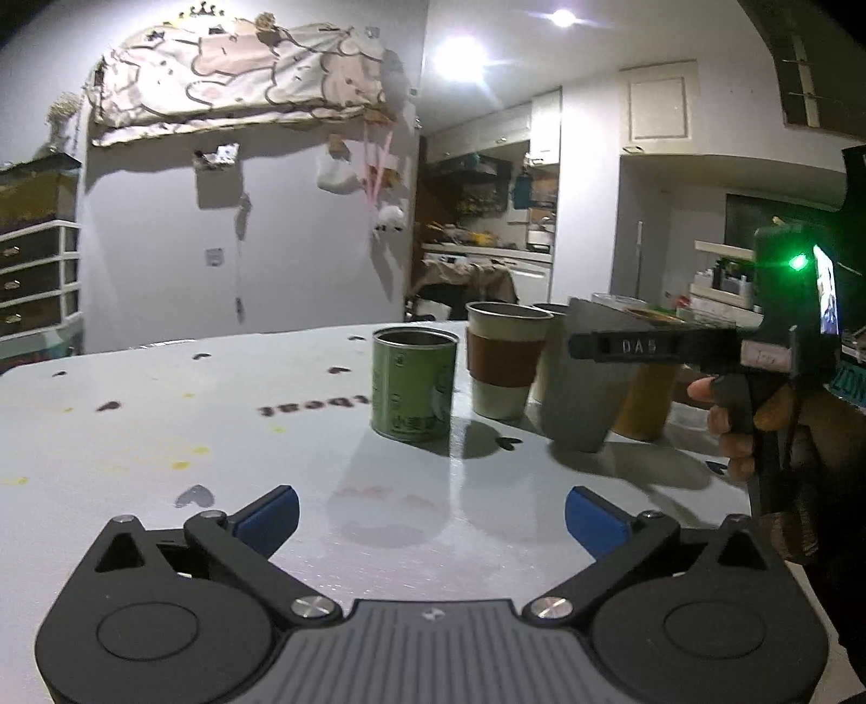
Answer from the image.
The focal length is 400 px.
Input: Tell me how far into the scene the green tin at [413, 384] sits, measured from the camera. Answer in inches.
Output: 12.1 in
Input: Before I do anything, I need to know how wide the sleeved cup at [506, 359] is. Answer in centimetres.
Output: 6.6 cm
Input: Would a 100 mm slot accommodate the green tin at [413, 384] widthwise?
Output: yes
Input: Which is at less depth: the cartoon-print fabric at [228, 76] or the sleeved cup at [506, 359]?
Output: the sleeved cup
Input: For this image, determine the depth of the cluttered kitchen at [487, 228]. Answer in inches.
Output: 126.3 in
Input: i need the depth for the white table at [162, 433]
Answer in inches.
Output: 11.6 in
